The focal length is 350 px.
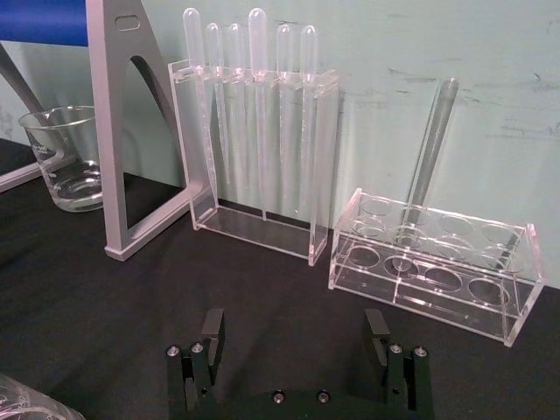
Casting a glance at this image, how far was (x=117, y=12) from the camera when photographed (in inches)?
11.67

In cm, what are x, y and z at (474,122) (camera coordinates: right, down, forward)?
(16.9, -7.5, 29.4)

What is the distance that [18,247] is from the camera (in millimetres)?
388

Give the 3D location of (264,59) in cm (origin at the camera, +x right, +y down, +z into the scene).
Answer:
(-1.2, -13.0, 29.5)

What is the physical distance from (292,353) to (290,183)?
202 mm

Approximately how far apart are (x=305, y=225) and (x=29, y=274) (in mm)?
303

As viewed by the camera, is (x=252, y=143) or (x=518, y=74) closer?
(x=518, y=74)

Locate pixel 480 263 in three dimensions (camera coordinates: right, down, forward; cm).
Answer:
(19.9, 5.3, 33.5)

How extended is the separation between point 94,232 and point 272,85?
0.28m

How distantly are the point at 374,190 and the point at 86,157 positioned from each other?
349 millimetres

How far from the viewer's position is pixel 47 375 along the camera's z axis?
25.6cm

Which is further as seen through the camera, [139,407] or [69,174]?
[69,174]

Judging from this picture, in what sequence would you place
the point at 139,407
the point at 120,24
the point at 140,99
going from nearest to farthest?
the point at 139,407 < the point at 120,24 < the point at 140,99

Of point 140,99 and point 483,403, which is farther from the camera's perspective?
point 140,99

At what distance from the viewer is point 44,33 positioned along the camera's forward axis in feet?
1.08

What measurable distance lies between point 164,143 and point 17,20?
0.20 metres

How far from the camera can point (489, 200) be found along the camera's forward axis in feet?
1.05

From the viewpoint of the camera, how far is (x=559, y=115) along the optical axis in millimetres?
265

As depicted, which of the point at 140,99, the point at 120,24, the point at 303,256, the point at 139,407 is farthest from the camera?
the point at 140,99

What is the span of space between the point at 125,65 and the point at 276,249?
235 mm

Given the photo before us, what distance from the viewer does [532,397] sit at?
242 mm

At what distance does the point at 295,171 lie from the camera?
1.316ft

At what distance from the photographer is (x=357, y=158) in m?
0.36
